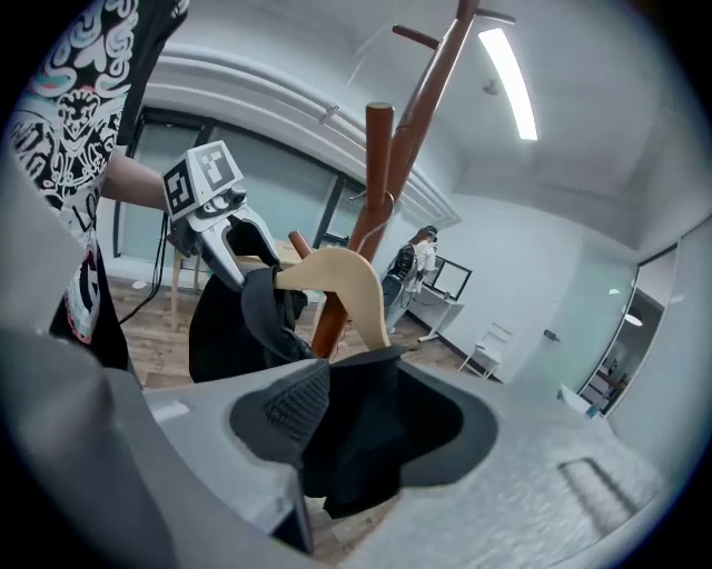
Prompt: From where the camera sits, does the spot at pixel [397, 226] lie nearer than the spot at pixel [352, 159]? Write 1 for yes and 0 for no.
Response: 0

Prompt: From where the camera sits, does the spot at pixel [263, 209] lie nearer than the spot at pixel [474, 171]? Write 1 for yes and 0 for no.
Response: 1

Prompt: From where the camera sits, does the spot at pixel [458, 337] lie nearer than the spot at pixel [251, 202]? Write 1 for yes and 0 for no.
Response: 0

